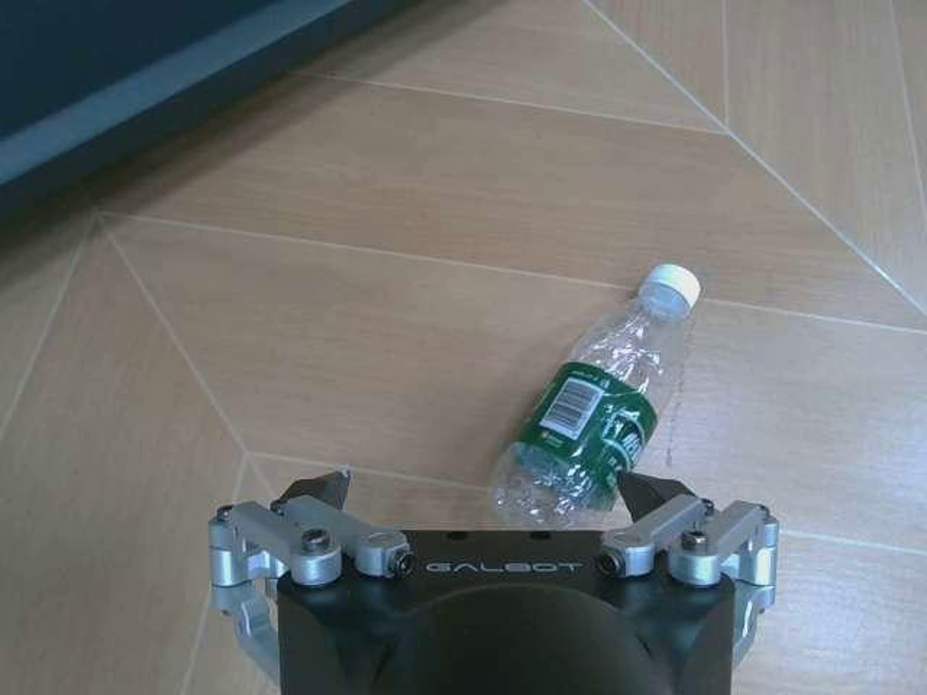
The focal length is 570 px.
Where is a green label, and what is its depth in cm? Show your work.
Position in the image: (594, 420)
Edges: (542, 400), (638, 459)
Size in the image = sqrt((638 - 542)^2 + (459 - 400)^2) = 113 px
True size: about 5.6 cm
Distance = focal length * true size / size in the image = 570 * 5.6 / 113 = 28.2 cm
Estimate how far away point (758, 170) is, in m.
0.40
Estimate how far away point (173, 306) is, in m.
0.35
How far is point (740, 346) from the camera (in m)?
0.36
